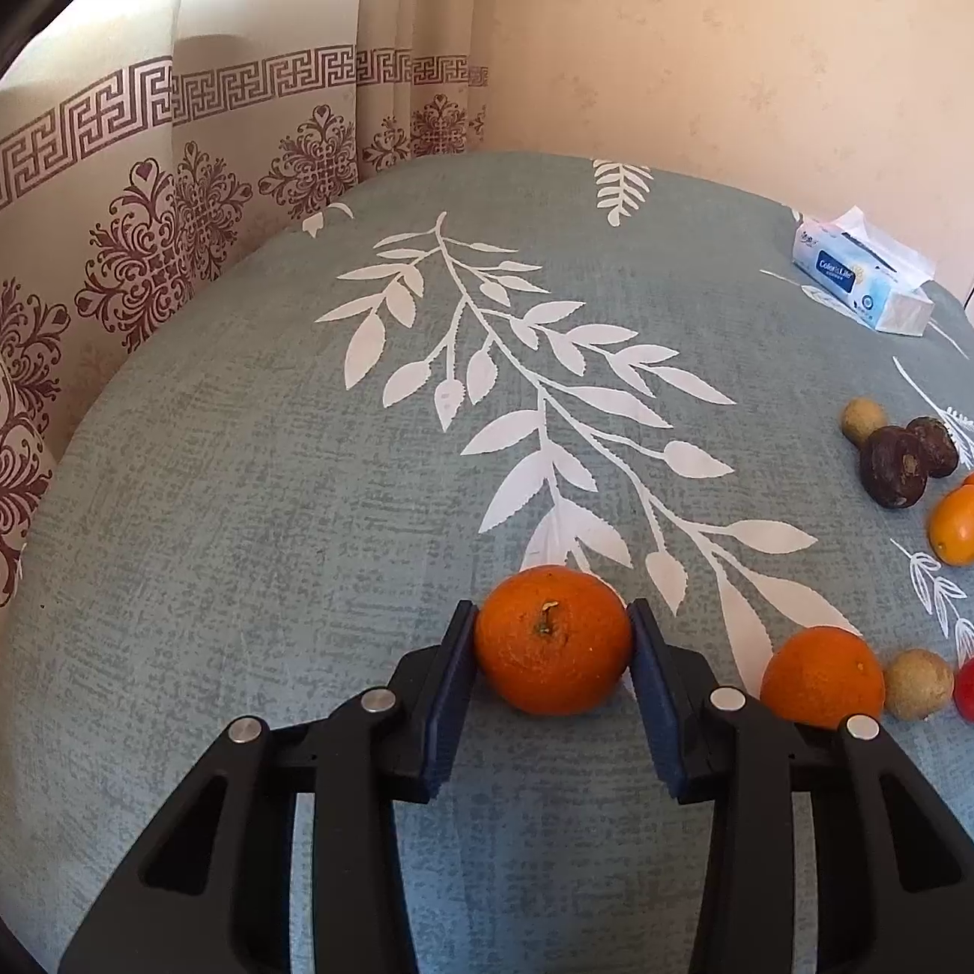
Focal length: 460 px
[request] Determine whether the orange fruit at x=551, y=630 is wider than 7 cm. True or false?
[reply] false
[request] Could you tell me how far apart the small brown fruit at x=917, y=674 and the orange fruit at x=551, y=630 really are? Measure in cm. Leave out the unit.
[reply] 12.5
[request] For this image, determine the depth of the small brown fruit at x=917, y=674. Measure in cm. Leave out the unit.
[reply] 10.8
